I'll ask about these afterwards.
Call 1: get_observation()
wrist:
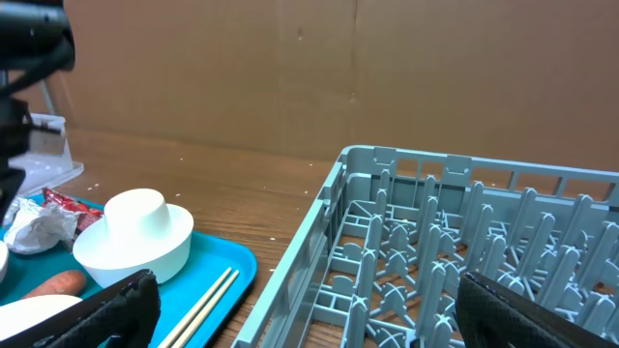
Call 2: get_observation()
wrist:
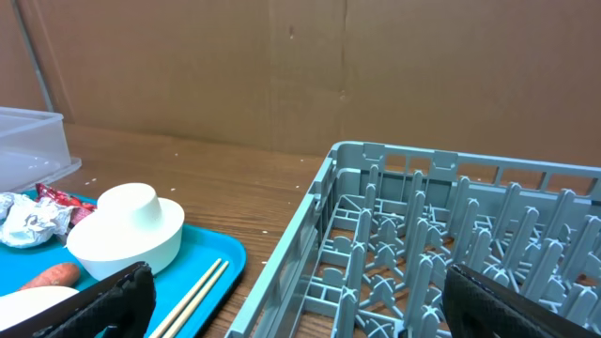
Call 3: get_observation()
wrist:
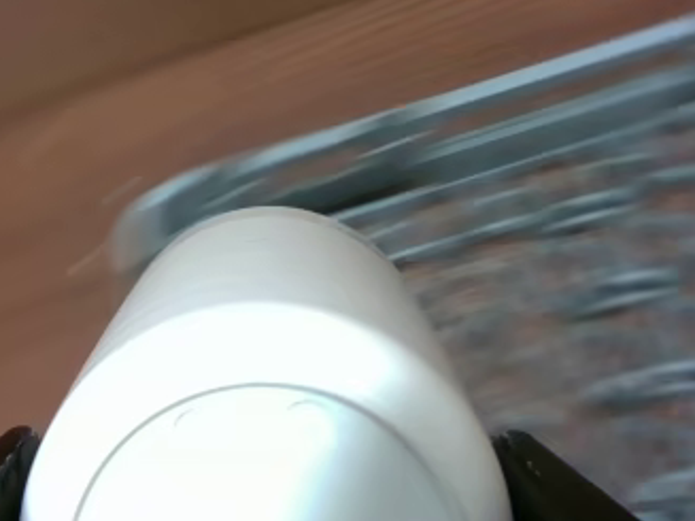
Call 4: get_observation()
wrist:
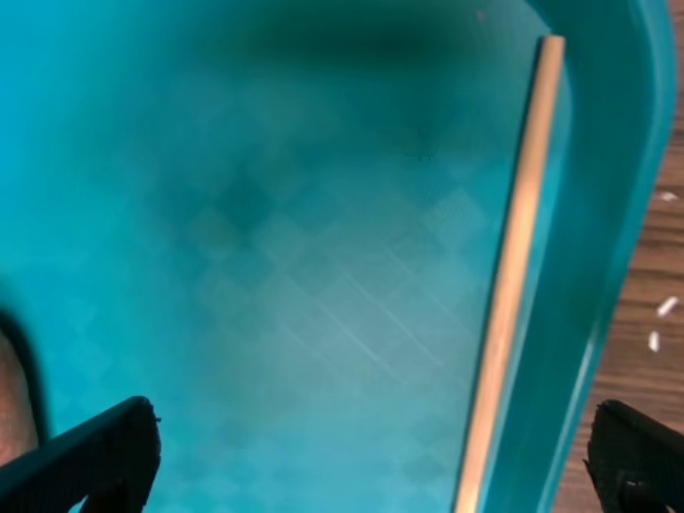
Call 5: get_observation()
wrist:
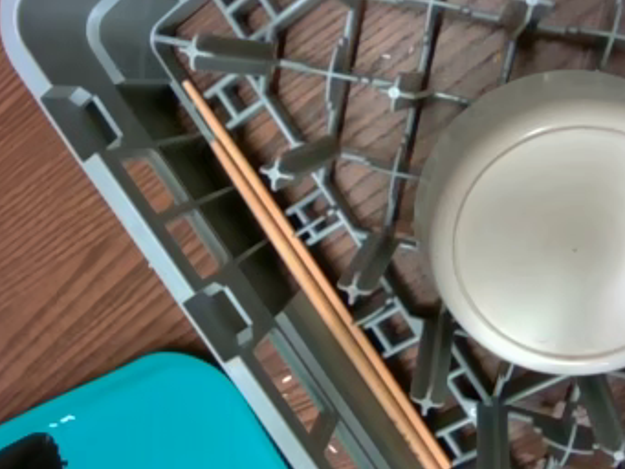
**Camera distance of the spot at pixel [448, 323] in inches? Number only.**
11.6

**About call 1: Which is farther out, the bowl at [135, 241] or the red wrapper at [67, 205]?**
red wrapper

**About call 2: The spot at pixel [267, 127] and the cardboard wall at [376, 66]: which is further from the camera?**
spot at pixel [267, 127]

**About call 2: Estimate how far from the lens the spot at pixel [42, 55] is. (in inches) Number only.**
31.0

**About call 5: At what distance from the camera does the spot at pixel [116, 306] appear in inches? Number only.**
14.6

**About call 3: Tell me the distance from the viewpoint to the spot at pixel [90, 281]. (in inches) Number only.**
18.3

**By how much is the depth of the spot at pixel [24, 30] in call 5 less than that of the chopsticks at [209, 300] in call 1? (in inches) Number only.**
3.5

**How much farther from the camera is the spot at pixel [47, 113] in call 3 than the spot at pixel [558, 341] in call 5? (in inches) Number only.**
12.0

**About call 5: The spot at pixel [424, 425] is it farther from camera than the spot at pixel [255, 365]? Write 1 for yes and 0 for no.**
1

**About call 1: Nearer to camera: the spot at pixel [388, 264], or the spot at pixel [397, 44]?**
spot at pixel [388, 264]

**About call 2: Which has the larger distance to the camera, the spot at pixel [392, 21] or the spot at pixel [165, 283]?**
spot at pixel [392, 21]

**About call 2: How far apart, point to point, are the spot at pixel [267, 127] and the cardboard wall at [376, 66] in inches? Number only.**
10.0

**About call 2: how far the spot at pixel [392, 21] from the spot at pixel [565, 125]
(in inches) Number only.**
12.8

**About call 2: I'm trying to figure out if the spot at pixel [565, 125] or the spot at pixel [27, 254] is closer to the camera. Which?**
spot at pixel [27, 254]

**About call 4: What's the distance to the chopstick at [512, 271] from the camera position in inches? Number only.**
4.6

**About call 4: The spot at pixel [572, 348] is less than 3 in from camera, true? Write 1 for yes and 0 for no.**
0

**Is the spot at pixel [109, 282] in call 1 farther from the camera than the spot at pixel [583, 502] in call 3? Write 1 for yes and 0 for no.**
1

